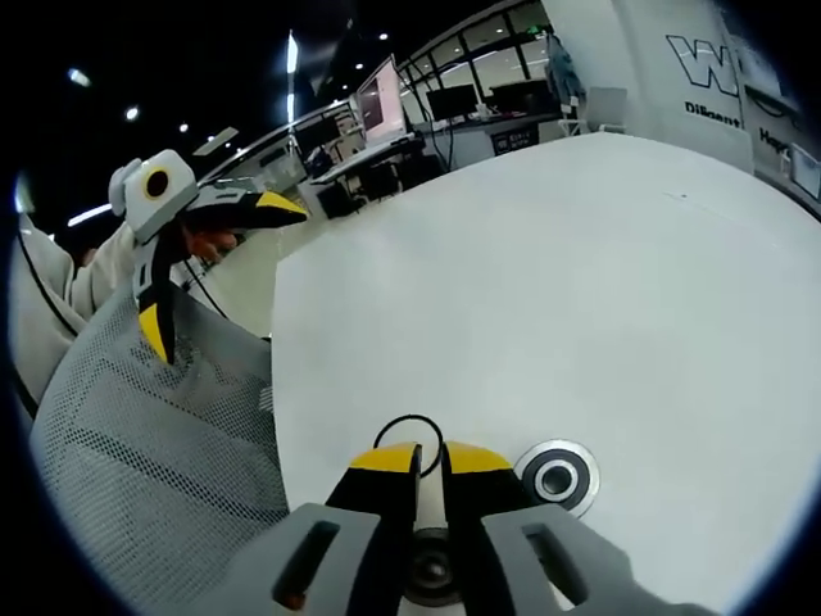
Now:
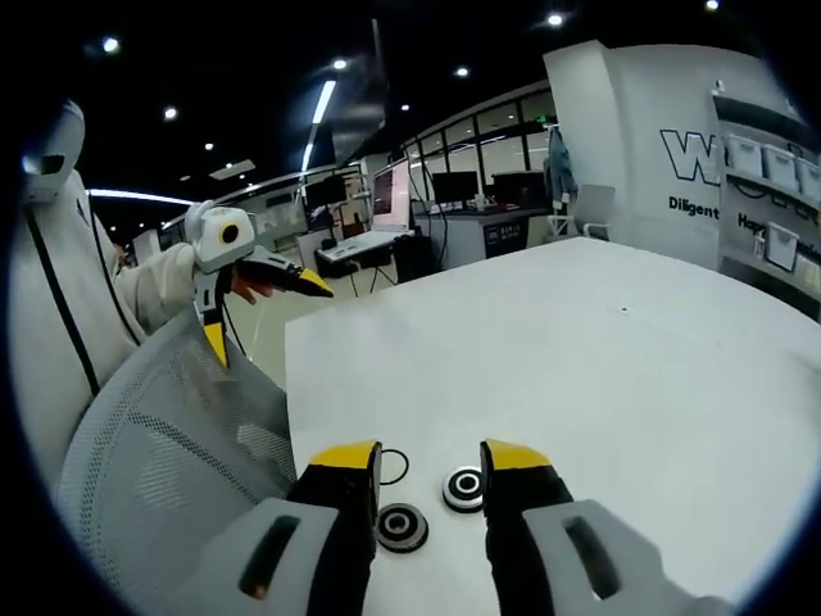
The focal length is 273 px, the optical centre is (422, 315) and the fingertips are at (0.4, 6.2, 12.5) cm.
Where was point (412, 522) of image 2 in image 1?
[448, 572]
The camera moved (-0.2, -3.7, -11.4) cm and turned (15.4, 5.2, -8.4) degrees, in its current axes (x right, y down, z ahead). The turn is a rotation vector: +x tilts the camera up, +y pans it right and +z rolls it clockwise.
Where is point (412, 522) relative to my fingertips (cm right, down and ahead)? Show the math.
Match in image 1: (448, 572)
Lens distortion: too large to triangulate
Depth ≈ 16.3 cm
Right of the camera ≈ -0.8 cm
Down from the camera ≈ 15.8 cm
Offset = (right, down, depth) − fingertips = (-0.8, 15.8, 16.3) − (0.4, 6.2, 12.5) = (-1.2, 9.6, 3.8) cm
Between the fingers? no
